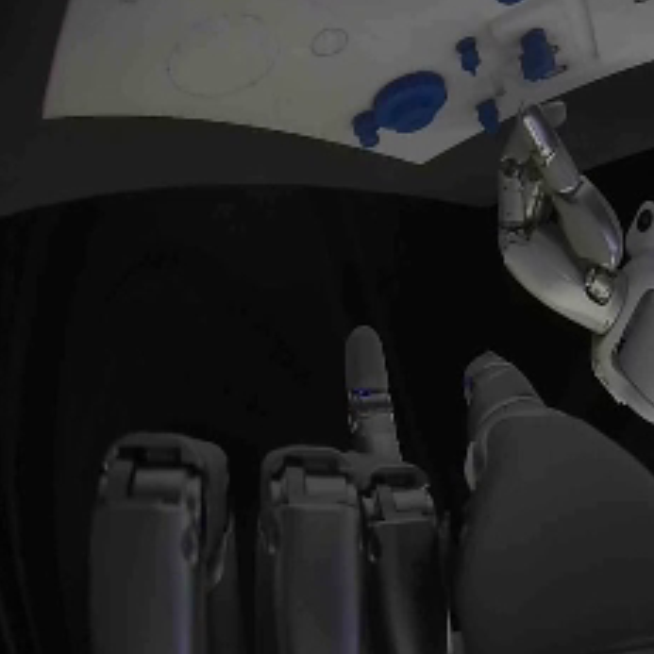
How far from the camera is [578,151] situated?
0.536 metres

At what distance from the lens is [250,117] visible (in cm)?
27.5

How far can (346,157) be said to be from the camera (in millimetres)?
411

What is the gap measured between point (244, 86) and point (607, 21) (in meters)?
0.258

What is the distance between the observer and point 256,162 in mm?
353

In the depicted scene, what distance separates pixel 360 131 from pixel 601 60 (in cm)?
22.5

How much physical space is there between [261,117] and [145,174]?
0.324ft

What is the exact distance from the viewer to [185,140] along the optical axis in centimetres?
27.5

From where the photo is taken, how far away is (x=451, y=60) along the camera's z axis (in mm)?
263

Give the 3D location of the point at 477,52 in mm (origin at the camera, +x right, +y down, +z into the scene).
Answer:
(96, -166, 242)

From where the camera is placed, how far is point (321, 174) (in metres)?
0.430

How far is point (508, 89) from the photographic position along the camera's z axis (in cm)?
31.0

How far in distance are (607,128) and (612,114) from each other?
0.063 metres

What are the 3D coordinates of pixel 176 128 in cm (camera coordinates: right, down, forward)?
(-11.0, -11.2, 25.9)

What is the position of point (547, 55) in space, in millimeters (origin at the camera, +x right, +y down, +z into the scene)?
(138, -160, 214)

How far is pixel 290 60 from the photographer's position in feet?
0.751

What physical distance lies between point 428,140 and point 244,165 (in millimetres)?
197
